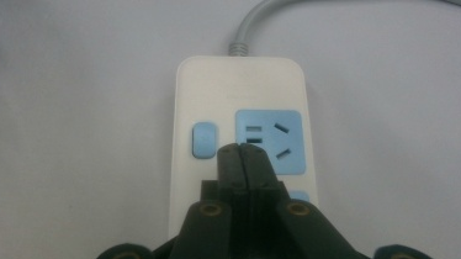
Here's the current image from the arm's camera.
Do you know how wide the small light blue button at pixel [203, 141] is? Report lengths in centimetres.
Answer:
1.2 centimetres.
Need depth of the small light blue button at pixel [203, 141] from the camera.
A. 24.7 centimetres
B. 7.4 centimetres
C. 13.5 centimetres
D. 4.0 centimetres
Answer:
C. 13.5 centimetres
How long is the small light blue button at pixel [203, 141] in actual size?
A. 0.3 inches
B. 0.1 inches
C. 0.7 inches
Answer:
C. 0.7 inches
